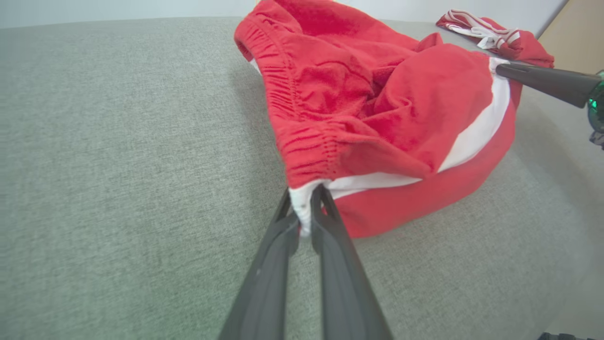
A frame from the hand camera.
Depth of the garment at (401, 117) from the viewer? It's about 150 mm away.
